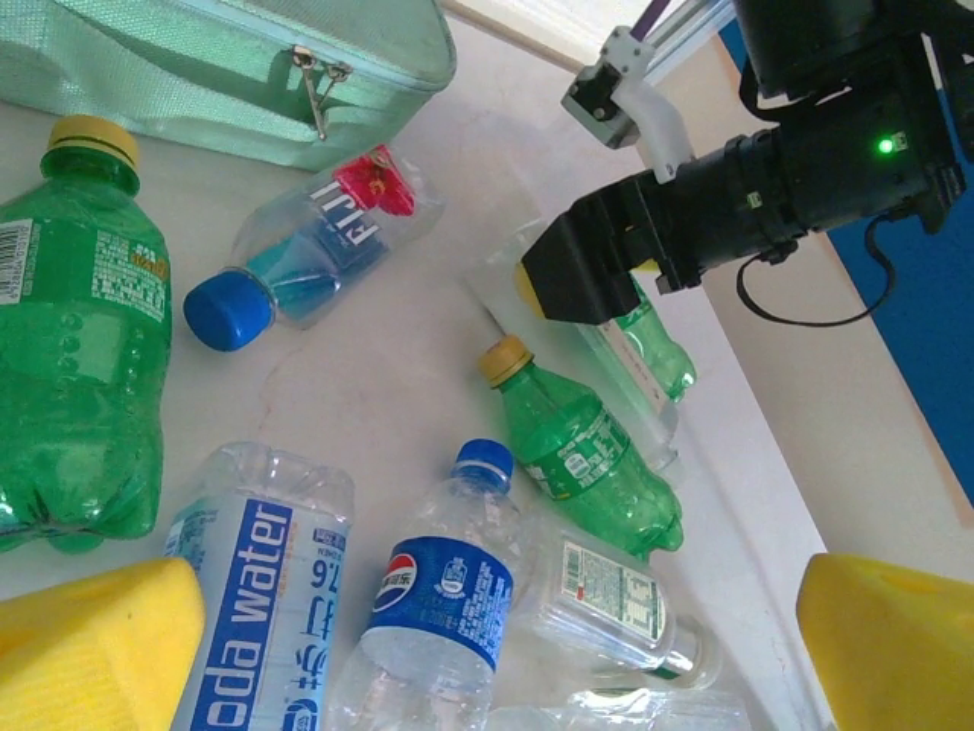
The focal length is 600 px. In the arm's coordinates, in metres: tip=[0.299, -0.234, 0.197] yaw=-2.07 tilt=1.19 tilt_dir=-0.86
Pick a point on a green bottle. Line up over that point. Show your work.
Green bottle: at (85, 320)
Where the gripper would land: (214, 672)
Error right in the image ≈ -0.065 m
Error up in the image ≈ 0.093 m
Image right, in the arm's axes = (cos(yaw), sin(yaw)) = (cos(-2.07), sin(-2.07)) = (-0.479, -0.878)
Image up, in the arm's axes = (-sin(yaw), cos(yaw)) = (0.878, -0.479)
Move = error right × image right + error up × image up = -0.065 × (-0.479, -0.878) + 0.093 × (0.878, -0.479) = (0.113, 0.013) m
New position = tip + move = (0.299, -0.234) + (0.113, 0.013) = (0.412, -0.221) m
Distance to move = √(0.113² + 0.013²) = 0.114 m
Already lined up (within 0.02 m)? 0.114 ≥ 0.02, so no
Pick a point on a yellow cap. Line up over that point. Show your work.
Yellow cap: at (79, 130)
Where the gripper would land: (214, 672)
Error right in the image ≈ -0.094 m
Error up in the image ≈ 0.179 m
Image right, in the arm's axes = (cos(yaw), sin(yaw)) = (cos(-2.07), sin(-2.07)) = (-0.479, -0.878)
Image up, in the arm's axes = (-sin(yaw), cos(yaw)) = (0.878, -0.479)
Move = error right × image right + error up × image up = -0.094 × (-0.479, -0.878) + 0.179 × (0.878, -0.479) = (0.202, -0.003) m
New position = tip + move = (0.299, -0.234) + (0.202, -0.003) = (0.501, -0.237) m
Distance to move = √(0.202² + (-0.003)²) = 0.202 m
Already lined up (within 0.02 m)? 0.202 ≥ 0.02, so no
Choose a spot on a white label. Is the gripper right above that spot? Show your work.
White label: at (624, 594)
Where the gripper would land: (214, 672)
Error right in the image ≈ 0.190 m
Error up in the image ≈ 0.051 m
Image right, in the arm's axes = (cos(yaw), sin(yaw)) = (cos(-2.07), sin(-2.07)) = (-0.479, -0.878)
Image up, in the arm's axes = (-sin(yaw), cos(yaw)) = (0.878, -0.479)
Move = error right × image right + error up × image up = 0.190 × (-0.479, -0.878) + 0.051 × (0.878, -0.479) = (-0.046, -0.191) m
New position = tip + move = (0.299, -0.234) + (-0.046, -0.191) = (0.253, -0.425) m
Distance to move = √((-0.046)² + (-0.191)²) = 0.196 m
Lined up (within 0.02 m)? 0.196 ≥ 0.02, so no
